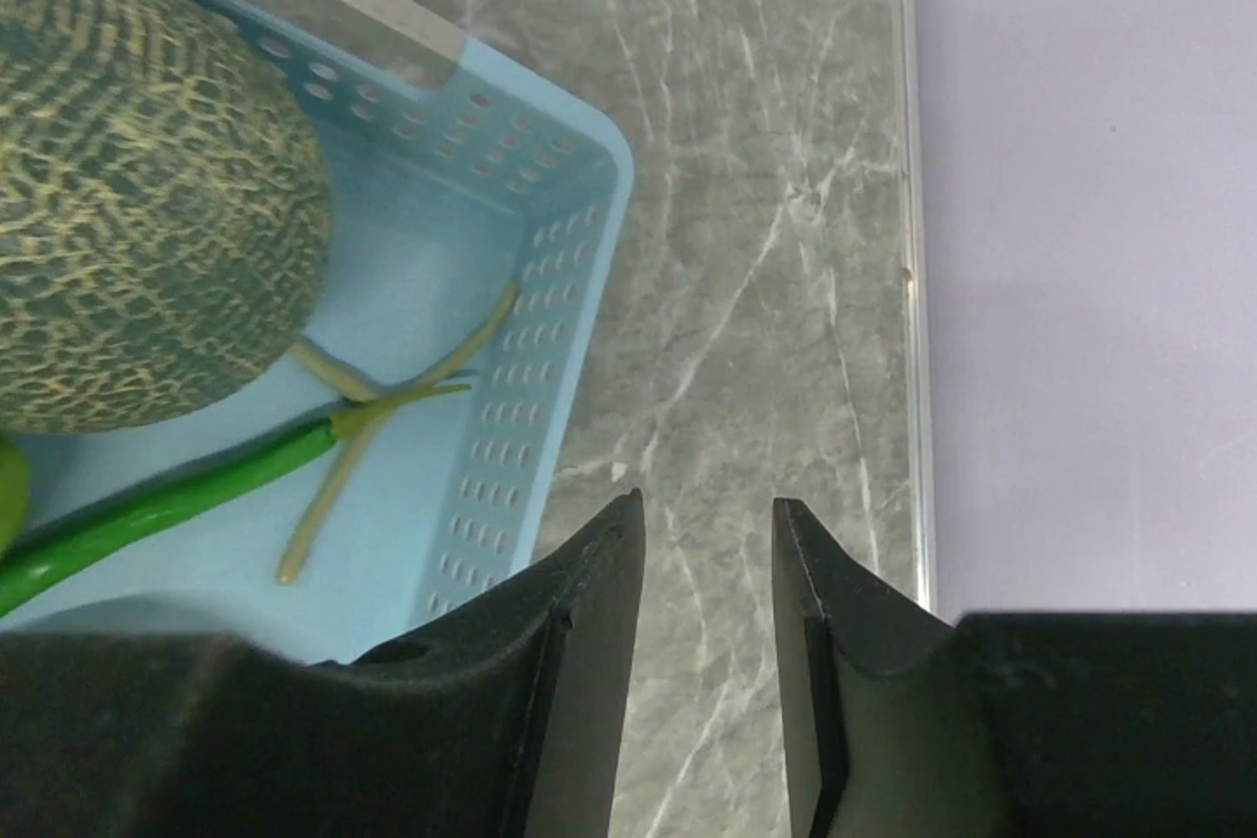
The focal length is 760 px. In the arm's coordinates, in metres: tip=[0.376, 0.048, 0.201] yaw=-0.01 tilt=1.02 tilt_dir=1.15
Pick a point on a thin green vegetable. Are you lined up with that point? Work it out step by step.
Thin green vegetable: pixel (161, 507)
Spot straight below the gripper: (525, 479)
Offset right in the image ≈ -0.102 m
Offset up in the image ≈ -0.009 m
Image right, in the arm's axes = (cos(yaw), sin(yaw)) = (cos(-0.01), sin(-0.01)) = (1.000, -0.010)
Image up, in the arm's axes = (-sin(yaw), cos(yaw)) = (0.010, 1.000)
Move = offset right × image right + offset up × image up = -0.102 × (1.000, -0.010) + (-0.009) × (0.010, 1.000) = (-0.102, -0.008) m
Target = tip + move = (0.376, 0.048) + (-0.102, -0.008) = (0.274, 0.040) m
Distance to move = √((-0.102)² + (-0.008)²) = 0.102 m
Lined up (within 0.02 m)? 0.102 ≥ 0.02, so no
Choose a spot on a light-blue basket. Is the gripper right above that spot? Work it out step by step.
Light-blue basket: pixel (480, 166)
Spot straight below the gripper: (525, 479)
Offset right in the image ≈ -0.004 m
Offset up in the image ≈ 0.119 m
Image right, in the arm's axes = (cos(yaw), sin(yaw)) = (cos(-0.01), sin(-0.01)) = (1.000, -0.010)
Image up, in the arm's axes = (-sin(yaw), cos(yaw)) = (0.010, 1.000)
Move = offset right × image right + offset up × image up = -0.004 × (1.000, -0.010) + 0.119 × (0.010, 1.000) = (-0.003, 0.119) m
Target = tip + move = (0.376, 0.048) + (-0.003, 0.119) = (0.373, 0.167) m
Distance to move = √((-0.003)² + 0.119²) = 0.119 m
Lined up (within 0.02 m)? 0.119 ≥ 0.02, so no
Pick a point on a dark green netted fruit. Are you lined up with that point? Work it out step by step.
Dark green netted fruit: pixel (156, 175)
Spot straight below the gripper: (525, 479)
Offset right in the image ≈ -0.096 m
Offset up in the image ≈ 0.069 m
Image right, in the arm's axes = (cos(yaw), sin(yaw)) = (cos(-0.01), sin(-0.01)) = (1.000, -0.010)
Image up, in the arm's axes = (-sin(yaw), cos(yaw)) = (0.010, 1.000)
Move = offset right × image right + offset up × image up = -0.096 × (1.000, -0.010) + 0.069 × (0.010, 1.000) = (-0.095, 0.070) m
Target = tip + move = (0.376, 0.048) + (-0.095, 0.070) = (0.281, 0.118) m
Distance to move = √((-0.095)² + 0.070²) = 0.118 m
Lined up (within 0.02 m)? 0.118 ≥ 0.02, so no
